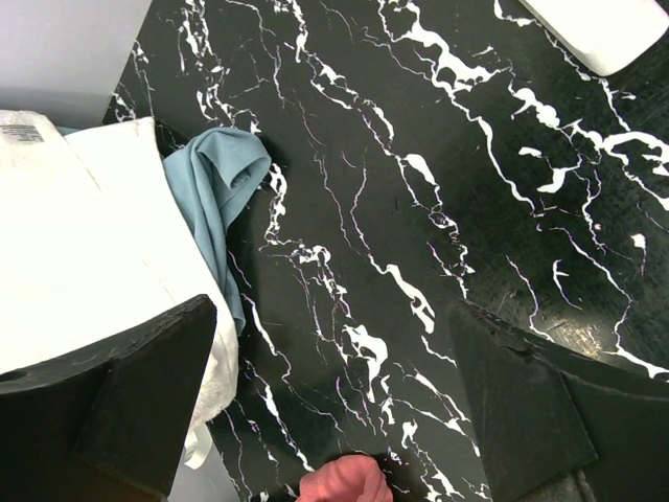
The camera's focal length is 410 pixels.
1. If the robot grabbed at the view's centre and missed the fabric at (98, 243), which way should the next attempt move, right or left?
Left
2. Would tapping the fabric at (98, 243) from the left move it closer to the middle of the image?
Yes
